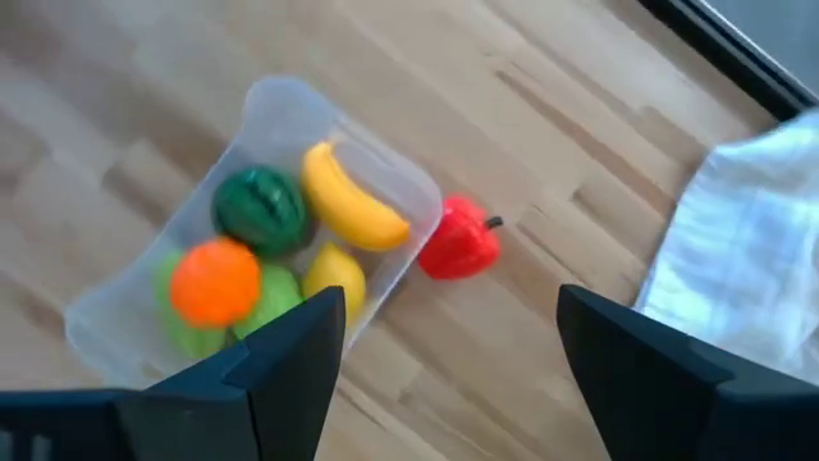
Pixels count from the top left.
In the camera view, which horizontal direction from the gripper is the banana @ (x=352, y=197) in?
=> left
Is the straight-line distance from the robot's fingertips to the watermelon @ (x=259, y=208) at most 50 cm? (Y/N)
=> Y
